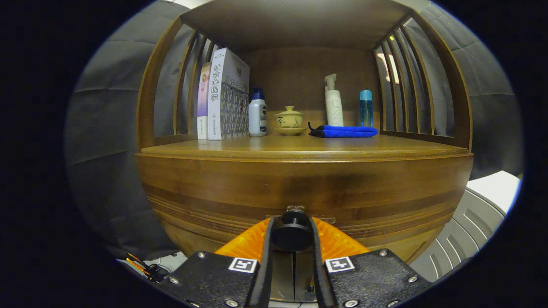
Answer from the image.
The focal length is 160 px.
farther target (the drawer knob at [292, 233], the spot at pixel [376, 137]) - The spot at pixel [376, 137]
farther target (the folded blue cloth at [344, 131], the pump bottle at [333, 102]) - The pump bottle
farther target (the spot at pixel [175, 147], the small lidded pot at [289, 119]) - The small lidded pot at [289, 119]
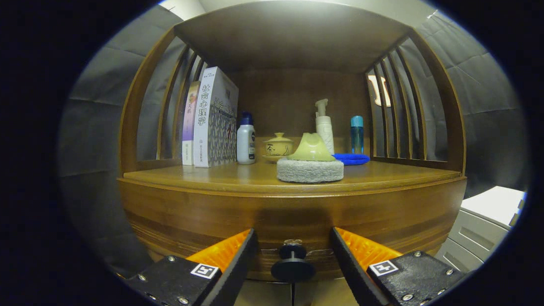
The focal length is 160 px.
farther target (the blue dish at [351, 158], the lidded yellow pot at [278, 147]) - The lidded yellow pot
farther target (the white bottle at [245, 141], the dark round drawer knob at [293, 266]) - The white bottle
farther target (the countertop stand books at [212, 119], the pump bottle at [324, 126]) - The pump bottle
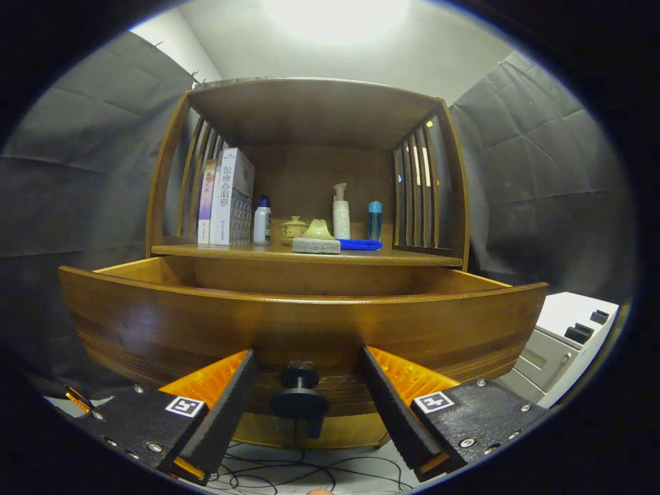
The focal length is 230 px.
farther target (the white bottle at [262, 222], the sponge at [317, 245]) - The white bottle
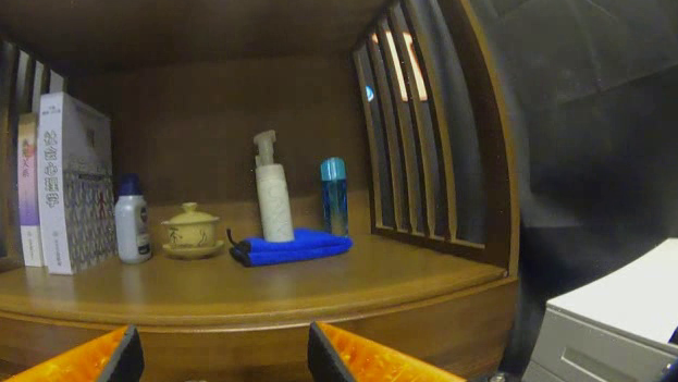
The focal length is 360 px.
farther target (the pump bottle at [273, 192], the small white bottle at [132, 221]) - The pump bottle
